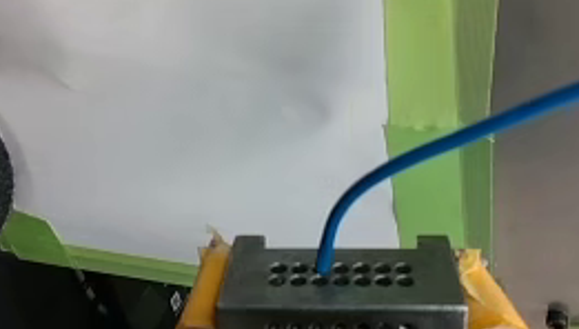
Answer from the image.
the spot at pixel x=1, y=38 depth value: 361 mm
the spot at pixel x=72, y=50 depth value: 336 mm
the spot at pixel x=238, y=118 depth value: 310 mm
the spot at pixel x=289, y=23 depth value: 261 mm
